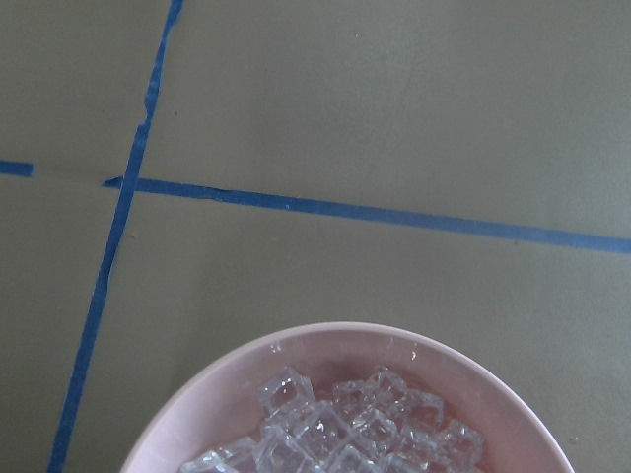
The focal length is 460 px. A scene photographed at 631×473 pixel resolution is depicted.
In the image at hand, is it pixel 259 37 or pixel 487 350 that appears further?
pixel 259 37

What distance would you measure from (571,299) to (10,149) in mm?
403

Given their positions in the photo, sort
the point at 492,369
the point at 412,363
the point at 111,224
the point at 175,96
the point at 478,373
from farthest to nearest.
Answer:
the point at 175,96 → the point at 111,224 → the point at 492,369 → the point at 412,363 → the point at 478,373

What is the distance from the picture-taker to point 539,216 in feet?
1.012

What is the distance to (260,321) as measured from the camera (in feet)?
0.972

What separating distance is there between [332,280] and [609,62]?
0.856ft

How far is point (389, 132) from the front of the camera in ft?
1.067

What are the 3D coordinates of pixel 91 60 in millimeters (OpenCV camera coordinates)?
(-171, -133, 346)

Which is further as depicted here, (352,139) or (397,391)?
(352,139)

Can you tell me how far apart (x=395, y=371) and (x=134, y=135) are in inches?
9.52

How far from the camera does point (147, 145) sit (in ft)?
1.074

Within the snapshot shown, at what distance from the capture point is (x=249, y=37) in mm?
346

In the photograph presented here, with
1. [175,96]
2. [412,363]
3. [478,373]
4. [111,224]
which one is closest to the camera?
[478,373]

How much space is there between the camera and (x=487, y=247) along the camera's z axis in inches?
11.98

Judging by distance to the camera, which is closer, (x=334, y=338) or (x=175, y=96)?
(x=334, y=338)

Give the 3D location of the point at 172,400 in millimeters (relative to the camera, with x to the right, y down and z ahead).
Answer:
(-61, 70, 192)

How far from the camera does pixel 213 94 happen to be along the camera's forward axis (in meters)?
0.336

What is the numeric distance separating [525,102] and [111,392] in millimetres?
344

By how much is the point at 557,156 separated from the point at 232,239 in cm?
23.3

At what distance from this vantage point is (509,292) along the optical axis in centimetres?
29.7

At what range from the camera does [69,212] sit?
0.318 meters

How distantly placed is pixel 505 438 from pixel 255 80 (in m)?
0.278

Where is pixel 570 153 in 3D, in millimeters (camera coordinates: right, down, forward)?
(177, -57, 318)
